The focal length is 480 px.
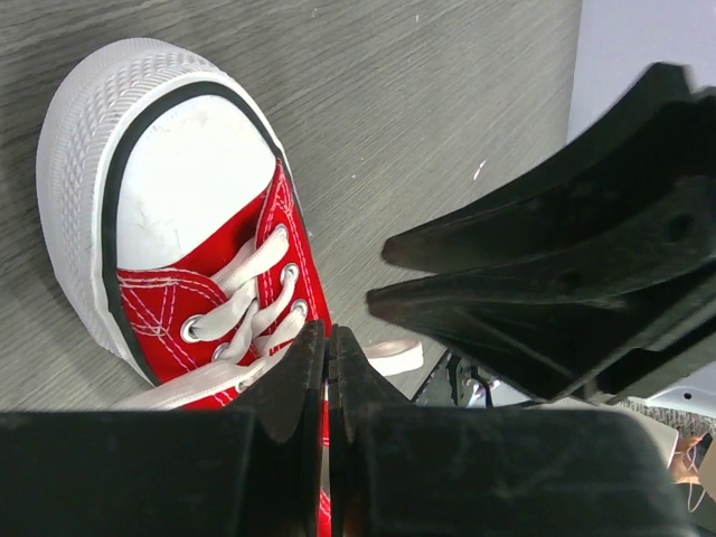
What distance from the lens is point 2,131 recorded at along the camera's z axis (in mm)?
128

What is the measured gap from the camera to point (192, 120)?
0.13 meters

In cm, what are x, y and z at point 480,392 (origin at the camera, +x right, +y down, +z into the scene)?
(13.3, 13.5, 53.4)

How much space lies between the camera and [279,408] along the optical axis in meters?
0.08

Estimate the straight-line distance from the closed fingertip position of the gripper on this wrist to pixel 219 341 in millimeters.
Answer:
34

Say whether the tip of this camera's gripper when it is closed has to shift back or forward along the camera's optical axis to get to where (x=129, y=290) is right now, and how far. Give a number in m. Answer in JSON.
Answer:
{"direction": "back", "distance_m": 0.018}

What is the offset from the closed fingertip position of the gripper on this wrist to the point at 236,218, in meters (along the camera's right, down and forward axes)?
(-0.028, -0.035, 0.004)

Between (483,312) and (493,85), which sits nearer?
(483,312)

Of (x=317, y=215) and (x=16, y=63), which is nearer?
(x=16, y=63)

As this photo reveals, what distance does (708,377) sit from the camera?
1.350ft

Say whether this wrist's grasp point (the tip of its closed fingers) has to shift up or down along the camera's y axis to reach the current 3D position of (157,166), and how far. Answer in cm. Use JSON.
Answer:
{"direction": "up", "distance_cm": 4.5}

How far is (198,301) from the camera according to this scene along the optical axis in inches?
5.65

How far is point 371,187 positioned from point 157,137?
181 millimetres

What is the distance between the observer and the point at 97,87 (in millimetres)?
115

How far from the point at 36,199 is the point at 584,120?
2.175 feet

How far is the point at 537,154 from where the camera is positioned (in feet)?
1.81

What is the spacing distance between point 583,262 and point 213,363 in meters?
0.12

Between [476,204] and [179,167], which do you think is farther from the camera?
[476,204]

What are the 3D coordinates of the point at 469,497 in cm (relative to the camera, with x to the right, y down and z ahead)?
(0.7, 1.5, 3.1)

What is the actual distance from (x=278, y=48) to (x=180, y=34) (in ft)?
0.16

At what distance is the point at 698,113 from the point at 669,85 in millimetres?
11

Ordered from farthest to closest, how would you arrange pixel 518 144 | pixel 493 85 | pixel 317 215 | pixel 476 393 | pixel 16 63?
pixel 476 393
pixel 518 144
pixel 493 85
pixel 317 215
pixel 16 63

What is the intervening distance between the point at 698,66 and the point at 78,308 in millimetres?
670

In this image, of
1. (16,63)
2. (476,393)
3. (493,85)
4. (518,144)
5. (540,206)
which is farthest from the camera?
(476,393)

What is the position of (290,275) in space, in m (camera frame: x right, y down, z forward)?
(-0.025, 0.003, 0.179)

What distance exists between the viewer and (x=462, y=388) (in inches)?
19.56

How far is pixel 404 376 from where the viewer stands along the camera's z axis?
15.67 inches
